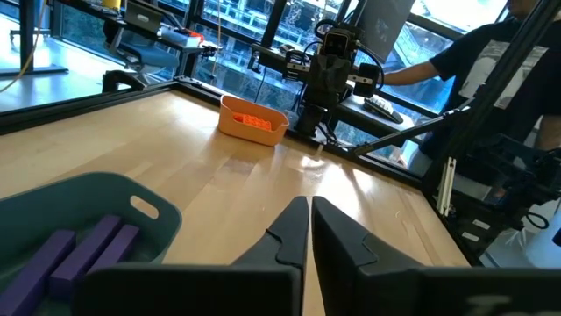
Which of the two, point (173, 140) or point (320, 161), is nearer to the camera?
point (173, 140)

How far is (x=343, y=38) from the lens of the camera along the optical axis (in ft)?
1.840

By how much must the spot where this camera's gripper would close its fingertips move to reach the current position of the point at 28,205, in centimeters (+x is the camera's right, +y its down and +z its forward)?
(-20.4, 1.5, 10.3)

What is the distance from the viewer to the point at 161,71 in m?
3.110

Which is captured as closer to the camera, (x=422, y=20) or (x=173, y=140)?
(x=173, y=140)

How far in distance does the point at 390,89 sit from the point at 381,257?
3.701 m

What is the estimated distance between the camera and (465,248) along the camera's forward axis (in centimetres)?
53.4

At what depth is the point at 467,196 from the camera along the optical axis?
76.8 centimetres

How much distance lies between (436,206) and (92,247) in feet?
2.295

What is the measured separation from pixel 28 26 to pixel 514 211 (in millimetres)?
3219

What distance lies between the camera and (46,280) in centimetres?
20.1

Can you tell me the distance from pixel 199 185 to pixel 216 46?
2193 mm

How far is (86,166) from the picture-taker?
348mm

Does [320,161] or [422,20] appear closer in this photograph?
[320,161]

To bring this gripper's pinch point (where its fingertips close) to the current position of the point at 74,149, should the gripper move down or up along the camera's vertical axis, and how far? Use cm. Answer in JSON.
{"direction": "up", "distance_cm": 3.4}

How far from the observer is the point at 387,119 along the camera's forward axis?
3.916ft

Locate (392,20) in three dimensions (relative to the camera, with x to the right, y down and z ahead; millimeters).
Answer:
(466, -598, 1202)

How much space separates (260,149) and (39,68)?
300.7cm

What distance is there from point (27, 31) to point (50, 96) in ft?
1.825

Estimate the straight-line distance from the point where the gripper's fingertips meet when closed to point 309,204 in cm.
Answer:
33.1

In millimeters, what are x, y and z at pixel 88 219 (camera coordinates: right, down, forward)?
(-184, 56, 266)

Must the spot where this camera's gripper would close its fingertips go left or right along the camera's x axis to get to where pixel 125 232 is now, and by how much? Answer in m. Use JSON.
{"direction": "left", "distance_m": 0.153}

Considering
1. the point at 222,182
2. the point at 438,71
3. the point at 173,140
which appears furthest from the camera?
the point at 438,71

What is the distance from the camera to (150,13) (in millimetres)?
1788

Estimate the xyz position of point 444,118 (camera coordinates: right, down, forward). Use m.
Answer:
(0.393, -0.104, 0.685)

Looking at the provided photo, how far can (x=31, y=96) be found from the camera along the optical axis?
2.102 meters

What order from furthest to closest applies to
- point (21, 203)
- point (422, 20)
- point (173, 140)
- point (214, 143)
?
1. point (422, 20)
2. point (214, 143)
3. point (173, 140)
4. point (21, 203)
